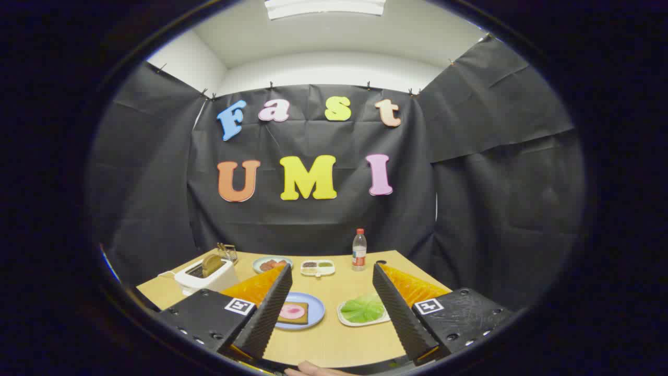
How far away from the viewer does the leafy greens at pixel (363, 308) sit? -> Somewhere near 0.388m.
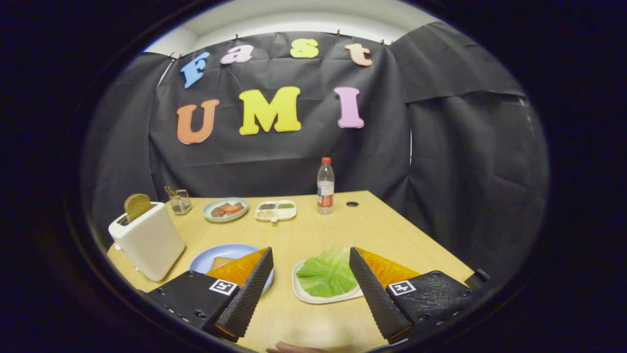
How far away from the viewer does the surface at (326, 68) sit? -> Somewhere near 0.764m.
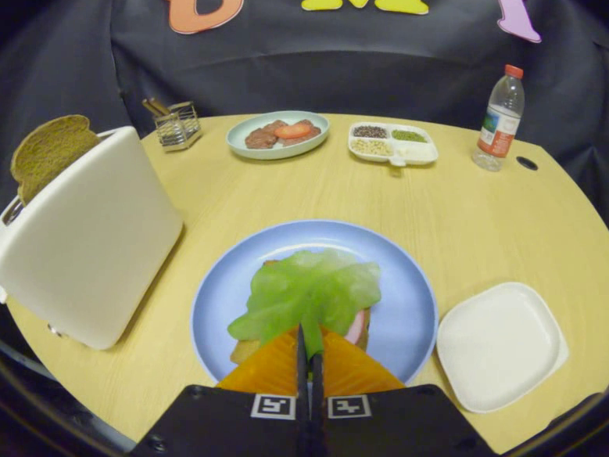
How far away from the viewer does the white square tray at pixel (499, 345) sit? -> Somewhere near 0.149m.
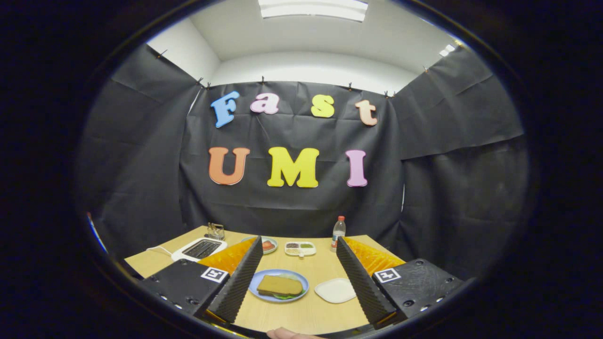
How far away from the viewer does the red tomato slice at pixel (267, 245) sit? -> Somewhere near 0.693m.
